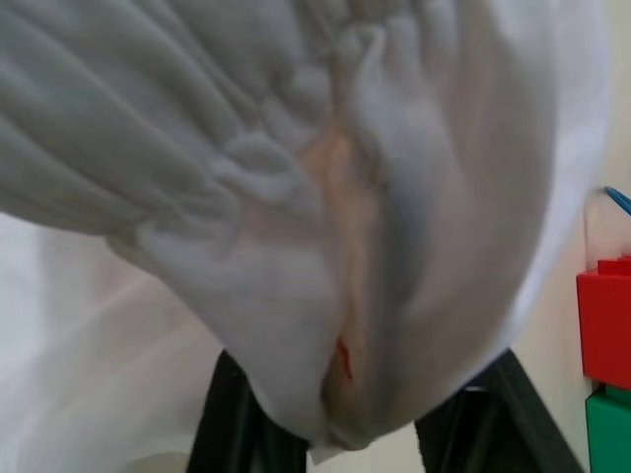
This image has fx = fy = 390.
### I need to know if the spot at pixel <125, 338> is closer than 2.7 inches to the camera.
No

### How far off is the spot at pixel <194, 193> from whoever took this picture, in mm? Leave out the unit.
69

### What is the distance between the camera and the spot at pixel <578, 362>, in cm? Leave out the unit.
36.1

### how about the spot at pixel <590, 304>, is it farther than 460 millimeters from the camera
No

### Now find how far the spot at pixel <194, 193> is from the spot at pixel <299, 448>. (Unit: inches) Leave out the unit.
1.8

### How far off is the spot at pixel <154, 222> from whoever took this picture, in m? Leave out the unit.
0.067

